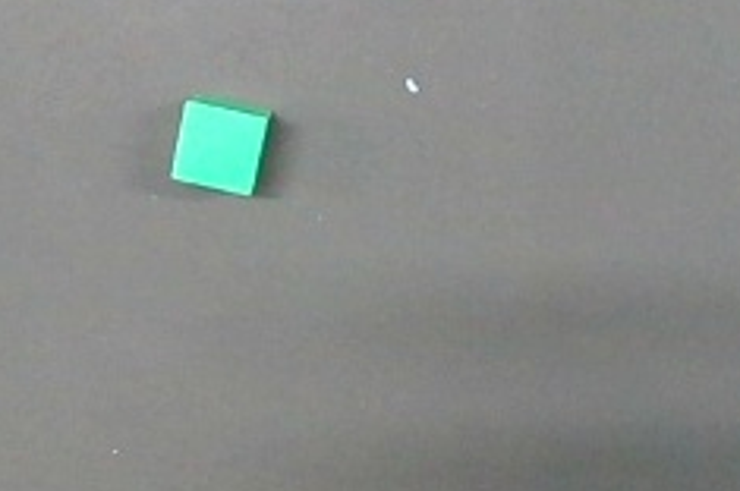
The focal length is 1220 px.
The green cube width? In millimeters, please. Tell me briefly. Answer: I'd say 38 millimeters.
